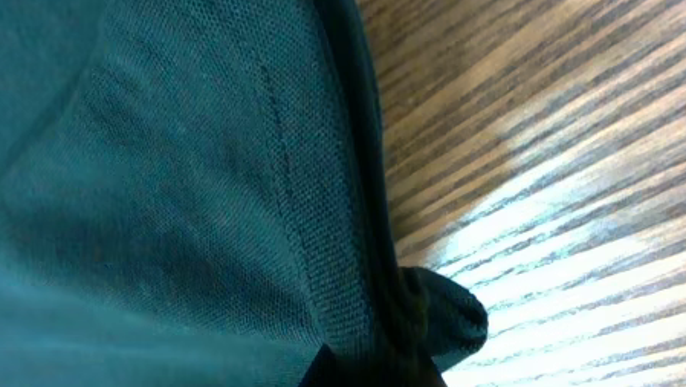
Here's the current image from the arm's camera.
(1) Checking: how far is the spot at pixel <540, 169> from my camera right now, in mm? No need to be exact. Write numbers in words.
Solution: One hundred three millimetres
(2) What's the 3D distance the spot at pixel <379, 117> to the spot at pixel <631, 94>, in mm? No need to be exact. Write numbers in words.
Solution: Fifty millimetres
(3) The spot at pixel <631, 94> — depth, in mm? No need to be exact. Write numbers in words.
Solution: Eighty-eight millimetres
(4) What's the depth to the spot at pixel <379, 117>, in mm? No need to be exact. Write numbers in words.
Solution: One hundred eight millimetres
